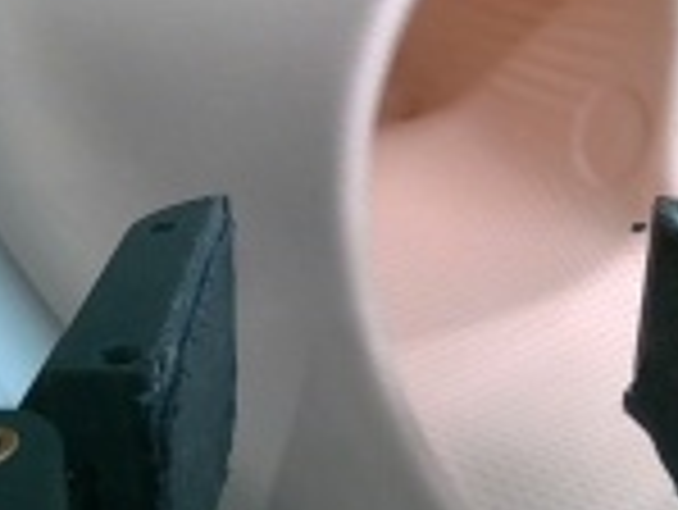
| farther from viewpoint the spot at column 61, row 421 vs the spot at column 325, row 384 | the spot at column 325, row 384 |
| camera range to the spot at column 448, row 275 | 15.5 cm |
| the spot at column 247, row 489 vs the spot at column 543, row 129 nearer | the spot at column 247, row 489 |
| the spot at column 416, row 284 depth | 15.0 cm |
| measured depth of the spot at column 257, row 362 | 10.9 cm |
